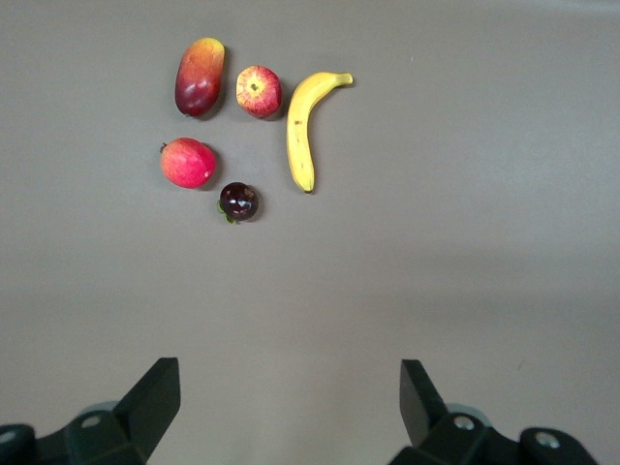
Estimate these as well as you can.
The left/right gap between the gripper fingers and the small dark fruit at (x=237, y=203) measures 10.6 cm left.
The camera depth at the small dark fruit at (x=237, y=203) is 57.8 cm.
Seen from the hand camera, aiming at the small dark fruit at (x=237, y=203) calls for a shift up.
